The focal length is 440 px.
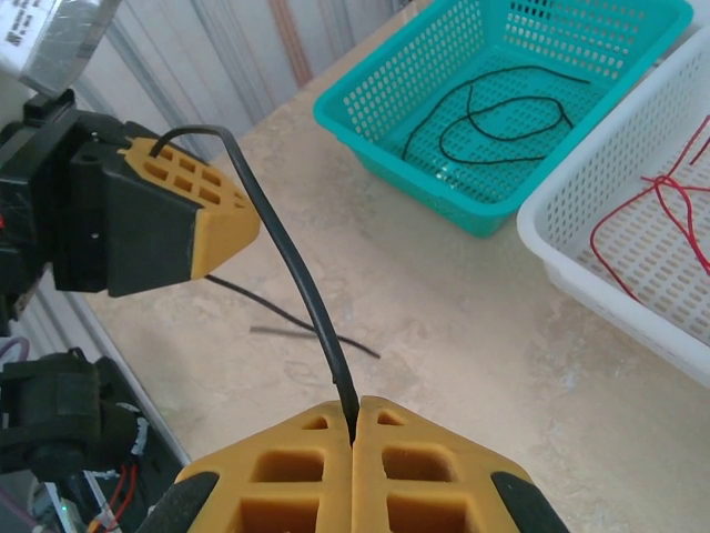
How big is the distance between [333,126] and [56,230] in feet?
1.16

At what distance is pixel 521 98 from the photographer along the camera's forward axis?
1.873ft

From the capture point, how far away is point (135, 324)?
0.53 meters

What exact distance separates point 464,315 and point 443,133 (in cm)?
25.1

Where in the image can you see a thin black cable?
(290,267)

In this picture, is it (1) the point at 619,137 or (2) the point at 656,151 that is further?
(2) the point at 656,151

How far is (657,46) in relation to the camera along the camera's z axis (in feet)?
1.43

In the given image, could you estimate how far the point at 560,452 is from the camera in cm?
37.0

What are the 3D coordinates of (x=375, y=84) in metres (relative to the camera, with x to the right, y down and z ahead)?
(0.028, -0.219, 0.534)

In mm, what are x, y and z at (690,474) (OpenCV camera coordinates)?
(269, 167, 345)

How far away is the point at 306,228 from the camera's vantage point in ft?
1.79

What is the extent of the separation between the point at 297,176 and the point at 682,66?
1.445 ft

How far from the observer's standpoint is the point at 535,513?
0.06m

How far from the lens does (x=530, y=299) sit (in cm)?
44.2

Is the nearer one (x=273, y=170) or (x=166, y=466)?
(x=166, y=466)

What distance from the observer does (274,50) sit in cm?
69.1

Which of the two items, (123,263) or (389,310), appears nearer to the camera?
(123,263)

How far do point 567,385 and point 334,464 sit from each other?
0.39m
